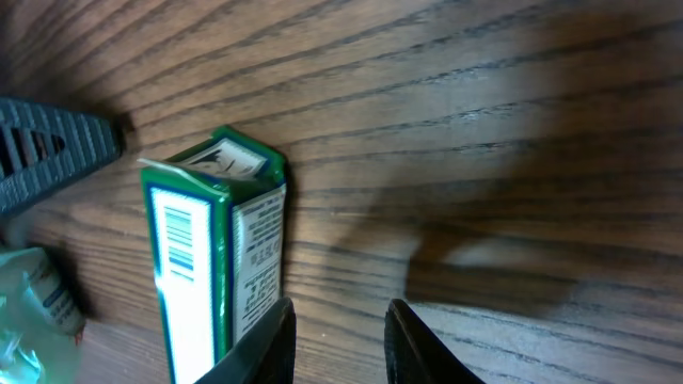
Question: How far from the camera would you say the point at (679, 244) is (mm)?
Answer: about 69 millimeters

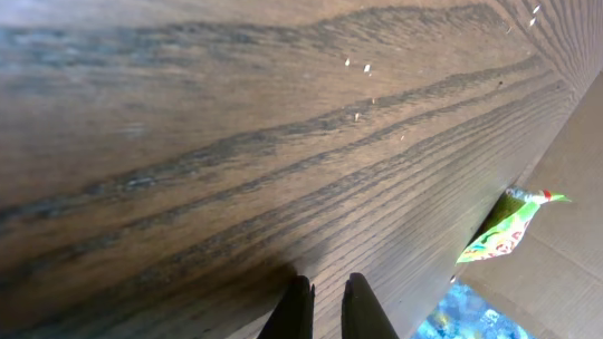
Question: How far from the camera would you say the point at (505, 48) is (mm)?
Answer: about 120 millimeters

